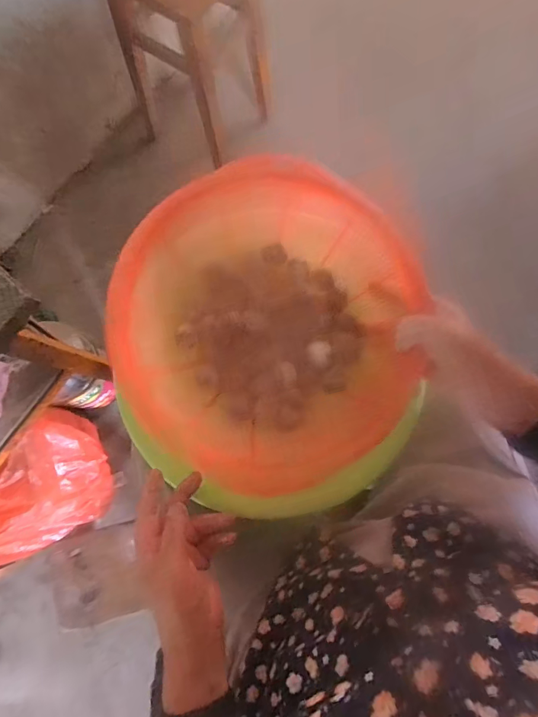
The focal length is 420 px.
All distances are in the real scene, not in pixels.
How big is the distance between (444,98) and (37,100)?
3.249 ft

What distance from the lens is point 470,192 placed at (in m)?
1.151

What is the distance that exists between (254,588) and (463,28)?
132.9 centimetres

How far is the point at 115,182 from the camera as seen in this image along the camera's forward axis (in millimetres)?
1120

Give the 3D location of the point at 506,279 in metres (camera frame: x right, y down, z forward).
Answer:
(0.668, -0.221, 1.179)

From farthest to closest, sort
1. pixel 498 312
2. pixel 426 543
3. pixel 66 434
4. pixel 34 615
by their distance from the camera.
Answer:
pixel 498 312 > pixel 34 615 > pixel 66 434 > pixel 426 543

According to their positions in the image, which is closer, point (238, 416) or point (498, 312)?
point (238, 416)

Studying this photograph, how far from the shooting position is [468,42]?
105.4 cm

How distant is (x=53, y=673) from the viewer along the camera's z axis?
0.908 meters

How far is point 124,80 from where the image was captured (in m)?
1.055

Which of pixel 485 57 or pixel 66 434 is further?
pixel 485 57

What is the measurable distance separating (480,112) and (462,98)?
0.202ft

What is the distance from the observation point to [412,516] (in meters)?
0.380

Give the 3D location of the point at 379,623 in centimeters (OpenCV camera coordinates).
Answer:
(8.1, 19.4, 30.7)

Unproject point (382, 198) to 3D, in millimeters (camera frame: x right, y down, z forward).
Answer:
(357, -502, 1319)

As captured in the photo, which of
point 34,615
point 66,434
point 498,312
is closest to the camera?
point 66,434

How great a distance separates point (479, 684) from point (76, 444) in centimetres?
70.2

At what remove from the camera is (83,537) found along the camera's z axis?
2.653 feet

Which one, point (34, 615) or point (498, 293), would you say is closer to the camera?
point (34, 615)

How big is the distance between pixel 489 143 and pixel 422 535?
1.106m

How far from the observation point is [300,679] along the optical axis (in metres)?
0.334

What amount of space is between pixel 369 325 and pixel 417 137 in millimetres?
972

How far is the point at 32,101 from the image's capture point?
0.917m
